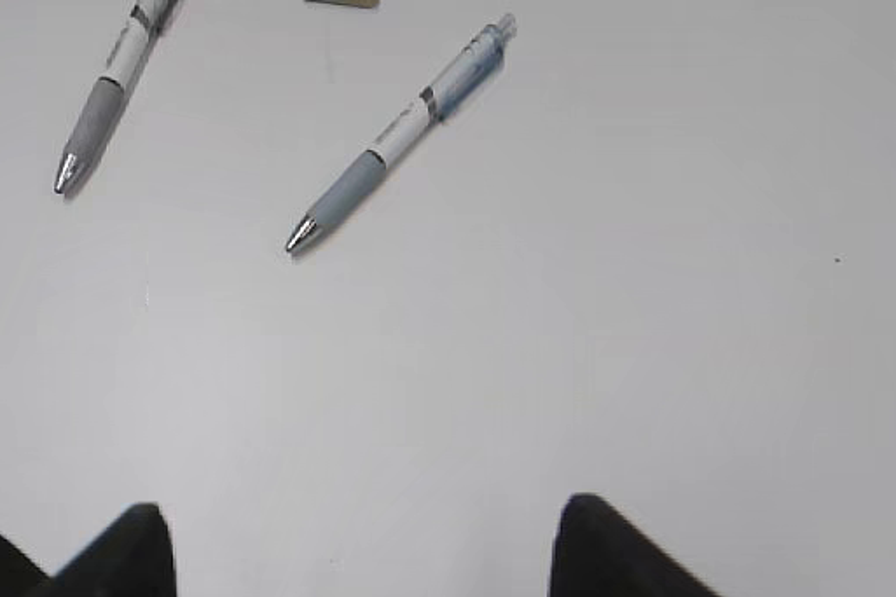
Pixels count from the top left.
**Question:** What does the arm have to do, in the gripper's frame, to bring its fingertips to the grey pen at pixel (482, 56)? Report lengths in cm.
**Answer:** right: 5.5, up: 5.0, forward: 28.8

